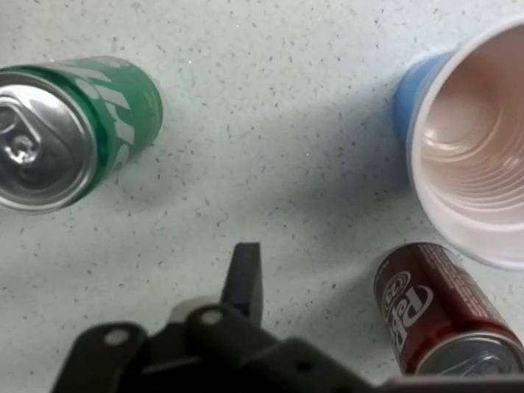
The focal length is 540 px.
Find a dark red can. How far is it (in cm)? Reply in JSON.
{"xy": [436, 295], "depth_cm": 26.5}
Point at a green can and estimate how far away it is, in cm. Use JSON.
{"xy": [120, 107], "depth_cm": 23.0}
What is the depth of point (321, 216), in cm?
32.7
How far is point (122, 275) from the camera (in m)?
0.34
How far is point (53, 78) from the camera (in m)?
0.20
